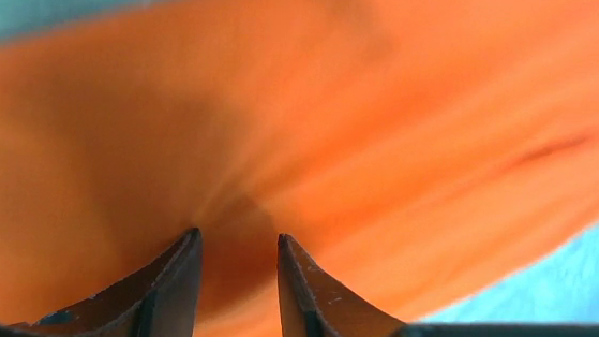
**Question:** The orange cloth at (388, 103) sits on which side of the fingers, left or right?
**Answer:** The orange cloth at (388, 103) lies to the gripper's right.

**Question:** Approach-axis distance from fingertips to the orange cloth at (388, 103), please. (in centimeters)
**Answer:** Moving straight along its axis, the tool tip reaches the level of the orange cloth at (388, 103) after 3.9cm.

